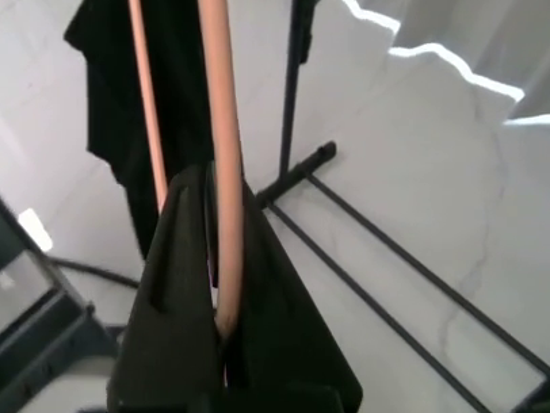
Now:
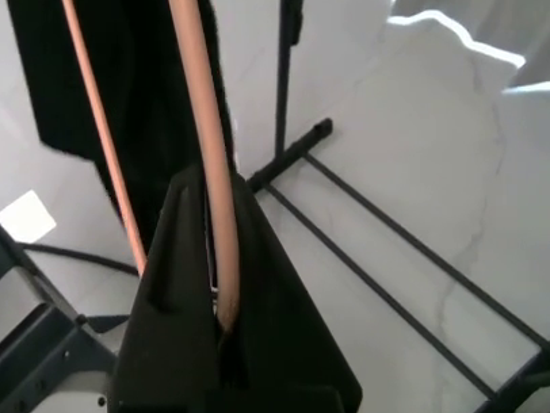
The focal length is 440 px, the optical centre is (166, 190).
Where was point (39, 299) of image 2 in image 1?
[50, 284]
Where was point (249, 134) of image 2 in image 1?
[255, 156]
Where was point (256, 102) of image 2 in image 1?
[261, 124]
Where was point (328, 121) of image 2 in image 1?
[332, 144]
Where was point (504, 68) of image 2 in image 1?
[504, 100]
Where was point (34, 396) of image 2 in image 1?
[41, 379]
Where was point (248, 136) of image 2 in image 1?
[254, 157]
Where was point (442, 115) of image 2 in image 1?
[443, 143]
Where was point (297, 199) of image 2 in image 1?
[300, 219]
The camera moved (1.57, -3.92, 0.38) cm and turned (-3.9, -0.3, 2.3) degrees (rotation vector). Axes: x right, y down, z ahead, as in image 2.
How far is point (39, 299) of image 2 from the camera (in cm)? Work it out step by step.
Match in image 1: (50, 284)
Lens distortion: small
Corrected for the turn = (50, 284) rotated by (3.9, 0.3, -2.3) degrees = (57, 257)
Disparity in y = 257 - 299 = -42 px
Pixels from centre = 257 - 190 = 67 px
Depth = (focal length * move down - pixels from centre * move ahead) / disparity = (440 * (-3.92) - 67 * 0.38) / (-42) = (-1724.8 - 25.46) / (-42) = -1750.26 / (-42) = 41.7 cm
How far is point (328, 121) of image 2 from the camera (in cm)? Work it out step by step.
Match in image 1: (332, 144)
Lens distortion: small
Corrected for the turn = (332, 144) rotated by (3.9, 0.3, -2.3) degrees = (334, 107)
Disparity in y = 107 - 121 = -14 px
Pixels from centre = 107 - 190 = -83 px
Depth = (focal length * move down - pixels from centre * move ahead) / disparity = (440 * (-3.92) - (-83) * 0.38) / (-14) = (-1724.8 - (-31.54)) / (-14) = -1693.26 / (-14) = 120.9 cm
